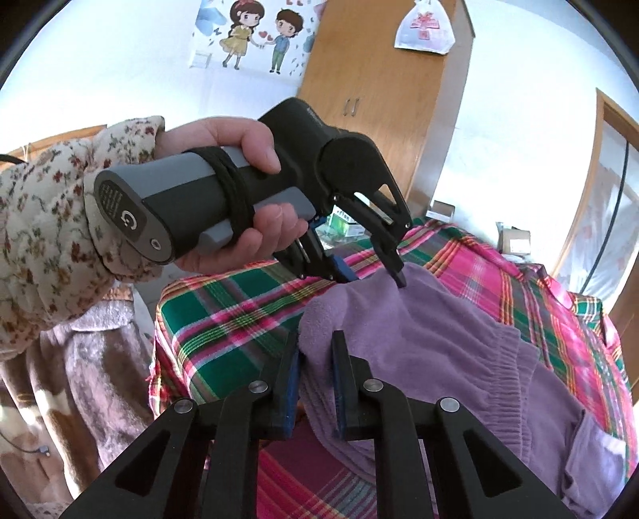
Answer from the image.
Work out how far the spot at pixel x=463, y=121 is from the spot at pixel x=425, y=108. Measure in inches. Answer: Around 23.3 inches
in the picture how much farther away the spot at pixel x=463, y=121 is than the spot at pixel x=245, y=187
Measure in inches. Answer: Around 40.6 inches
How far is the spot at pixel x=485, y=327 from the spot at pixel x=245, y=187? Measure in inches. Answer: Around 8.3 inches
what depth is the spot at pixel x=130, y=333 at
Measure in inches. Answer: Around 15.8 inches
How far from the camera would you say the spot at pixel x=485, y=327 is? Measure in inches. Answer: Around 6.9 inches
